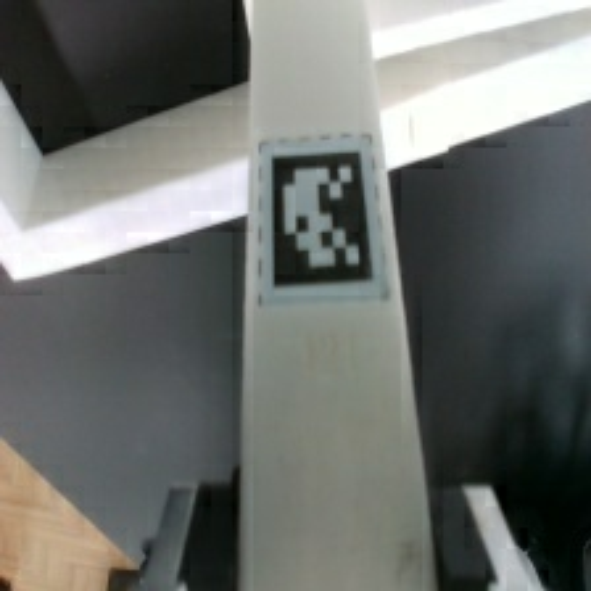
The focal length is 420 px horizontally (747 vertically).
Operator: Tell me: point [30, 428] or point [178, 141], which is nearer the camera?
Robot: Point [178, 141]
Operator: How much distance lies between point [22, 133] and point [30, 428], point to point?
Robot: About 21.1 cm
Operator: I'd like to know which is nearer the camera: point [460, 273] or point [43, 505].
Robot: Point [460, 273]
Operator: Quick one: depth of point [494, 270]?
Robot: About 27.7 cm
